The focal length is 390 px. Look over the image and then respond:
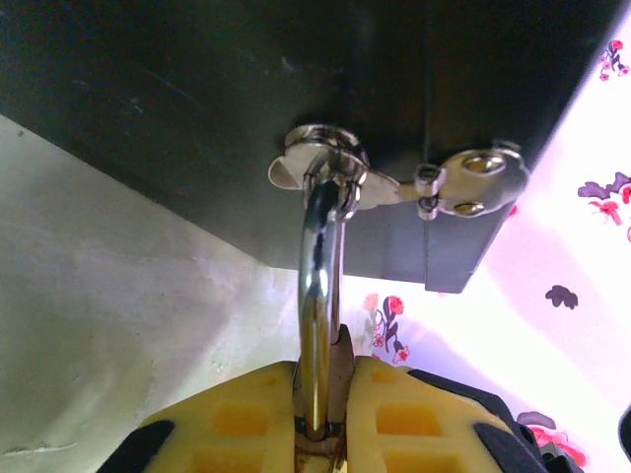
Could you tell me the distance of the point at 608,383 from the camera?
53.2 centimetres

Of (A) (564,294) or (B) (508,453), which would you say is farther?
(A) (564,294)

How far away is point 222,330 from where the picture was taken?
144mm

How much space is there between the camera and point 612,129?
23.25 inches

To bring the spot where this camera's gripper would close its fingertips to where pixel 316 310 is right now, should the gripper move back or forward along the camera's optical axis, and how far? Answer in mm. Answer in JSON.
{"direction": "back", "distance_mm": 33}

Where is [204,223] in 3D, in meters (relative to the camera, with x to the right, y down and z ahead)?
(-0.034, -0.004, 0.118)

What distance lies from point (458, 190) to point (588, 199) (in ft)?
2.127

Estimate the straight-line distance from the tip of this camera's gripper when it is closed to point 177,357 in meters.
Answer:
0.051

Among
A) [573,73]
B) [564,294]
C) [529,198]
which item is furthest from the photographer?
[529,198]

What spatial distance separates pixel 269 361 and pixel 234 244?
76 millimetres

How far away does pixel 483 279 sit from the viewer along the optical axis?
0.598 meters

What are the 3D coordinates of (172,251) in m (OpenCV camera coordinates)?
(-0.042, 0.005, 0.113)

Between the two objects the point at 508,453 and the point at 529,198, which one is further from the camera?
the point at 529,198

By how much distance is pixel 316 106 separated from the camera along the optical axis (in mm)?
53

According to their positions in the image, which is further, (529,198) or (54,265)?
(529,198)

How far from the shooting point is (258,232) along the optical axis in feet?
0.396

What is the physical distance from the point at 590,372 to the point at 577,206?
0.795ft

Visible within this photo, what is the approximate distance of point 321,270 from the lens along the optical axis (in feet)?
0.199

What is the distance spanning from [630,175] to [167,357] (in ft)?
2.300

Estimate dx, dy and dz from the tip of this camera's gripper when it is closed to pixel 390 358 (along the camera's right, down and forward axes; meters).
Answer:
(0.118, 0.163, 0.516)

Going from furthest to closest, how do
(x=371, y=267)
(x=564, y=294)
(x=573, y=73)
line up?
(x=564, y=294) → (x=371, y=267) → (x=573, y=73)

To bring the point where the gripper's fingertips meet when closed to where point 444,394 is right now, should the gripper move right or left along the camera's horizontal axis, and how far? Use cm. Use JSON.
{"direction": "right", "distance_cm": 2.3}

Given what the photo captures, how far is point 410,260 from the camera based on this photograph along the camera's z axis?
121mm

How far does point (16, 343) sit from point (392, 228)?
0.082 m

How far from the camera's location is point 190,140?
0.217 ft

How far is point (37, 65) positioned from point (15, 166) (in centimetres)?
2.6

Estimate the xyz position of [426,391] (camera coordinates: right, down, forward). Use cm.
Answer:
(2.1, 3.0, 7.3)
